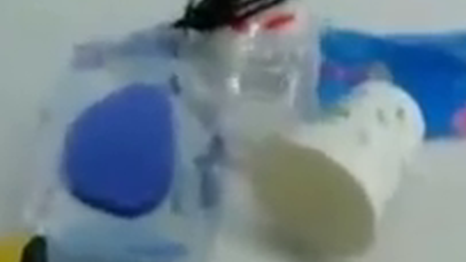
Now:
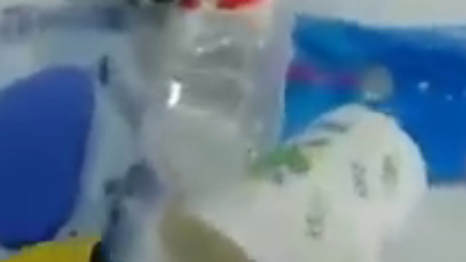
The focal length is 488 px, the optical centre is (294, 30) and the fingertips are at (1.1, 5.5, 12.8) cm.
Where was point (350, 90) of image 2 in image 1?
[361, 77]
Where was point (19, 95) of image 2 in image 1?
[109, 106]
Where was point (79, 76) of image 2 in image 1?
[156, 90]
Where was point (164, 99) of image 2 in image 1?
[229, 98]
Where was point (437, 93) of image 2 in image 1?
[424, 76]
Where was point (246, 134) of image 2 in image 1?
[297, 111]
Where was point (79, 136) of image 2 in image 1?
[166, 130]
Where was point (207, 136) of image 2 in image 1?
[265, 119]
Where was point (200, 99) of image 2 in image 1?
[260, 93]
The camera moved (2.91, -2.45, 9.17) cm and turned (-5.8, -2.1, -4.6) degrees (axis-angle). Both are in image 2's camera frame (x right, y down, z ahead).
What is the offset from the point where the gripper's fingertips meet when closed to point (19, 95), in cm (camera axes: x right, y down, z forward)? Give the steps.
In image 1: (109, 106)
Lens distortion: too large to triangulate
Estimated depth: about 23.4 cm
Right of the camera: about -15.0 cm
Down from the camera: about 3.6 cm
Offset = (right, down, depth) - fingertips = (-15.0, 3.6, 23.4) - (1.1, 5.5, 12.8) = (-16.1, -1.9, 10.6) cm
Between the fingers? no
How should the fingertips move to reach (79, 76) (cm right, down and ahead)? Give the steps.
In image 1: (156, 90)
Lens distortion: too large to triangulate
Estimated depth: about 24.7 cm
Right of the camera: about -11.8 cm
Down from the camera: about 2.6 cm
Offset = (right, down, depth) - fingertips = (-11.8, 2.6, 24.7) - (1.1, 5.5, 12.8) = (-12.9, -2.9, 11.9) cm
Between the fingers? no
